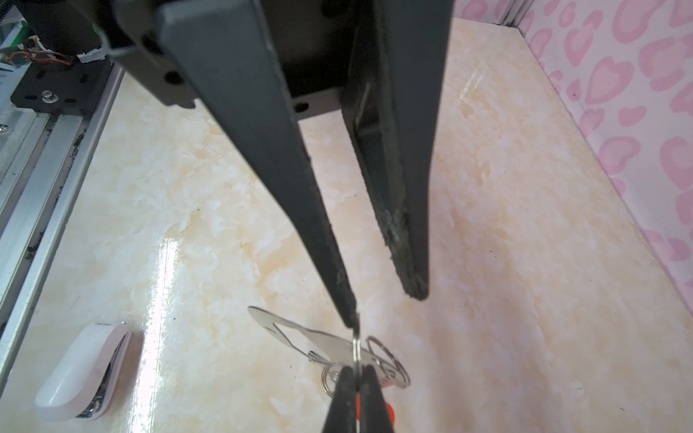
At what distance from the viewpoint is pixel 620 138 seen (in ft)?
1.471

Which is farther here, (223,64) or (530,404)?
(530,404)

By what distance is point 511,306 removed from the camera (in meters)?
0.302

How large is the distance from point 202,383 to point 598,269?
0.463 m

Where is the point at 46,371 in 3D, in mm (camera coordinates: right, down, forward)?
(-226, 110, 214)

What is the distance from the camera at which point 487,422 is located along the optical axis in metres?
0.245

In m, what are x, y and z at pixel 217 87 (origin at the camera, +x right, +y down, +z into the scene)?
(-0.025, -0.024, 0.056)

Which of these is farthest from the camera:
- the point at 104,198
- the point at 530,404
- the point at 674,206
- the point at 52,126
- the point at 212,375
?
the point at 674,206

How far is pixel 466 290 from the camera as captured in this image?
0.989 ft

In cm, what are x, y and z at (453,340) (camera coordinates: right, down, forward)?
(10.8, 11.7, 27.4)

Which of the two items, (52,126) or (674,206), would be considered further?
(674,206)

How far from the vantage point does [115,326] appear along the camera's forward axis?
8.44 inches

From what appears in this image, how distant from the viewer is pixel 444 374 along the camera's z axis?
0.258 m

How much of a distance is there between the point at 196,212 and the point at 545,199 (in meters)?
0.450

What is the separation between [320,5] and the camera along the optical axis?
6.7 centimetres

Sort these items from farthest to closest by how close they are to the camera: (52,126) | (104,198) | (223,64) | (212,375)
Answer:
(52,126) → (104,198) → (212,375) → (223,64)

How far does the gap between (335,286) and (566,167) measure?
0.507 meters

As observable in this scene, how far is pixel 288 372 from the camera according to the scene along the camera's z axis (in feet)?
0.781

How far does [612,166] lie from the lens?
1.502ft

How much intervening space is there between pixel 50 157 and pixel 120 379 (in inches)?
9.00

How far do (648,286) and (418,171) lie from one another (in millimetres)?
478

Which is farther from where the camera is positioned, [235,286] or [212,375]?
[235,286]

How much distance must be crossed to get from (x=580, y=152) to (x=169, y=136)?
608 mm
